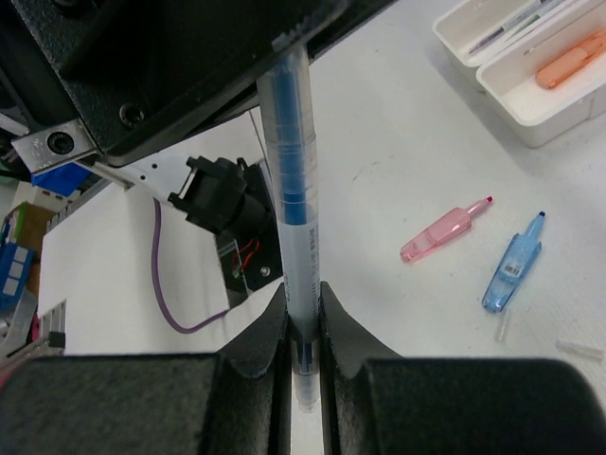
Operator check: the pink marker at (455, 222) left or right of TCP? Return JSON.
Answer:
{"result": "right"}
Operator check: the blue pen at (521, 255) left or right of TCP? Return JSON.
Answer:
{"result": "right"}
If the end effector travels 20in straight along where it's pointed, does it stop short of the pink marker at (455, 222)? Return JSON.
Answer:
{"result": false}
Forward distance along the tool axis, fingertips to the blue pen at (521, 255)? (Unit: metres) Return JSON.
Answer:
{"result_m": 0.134}
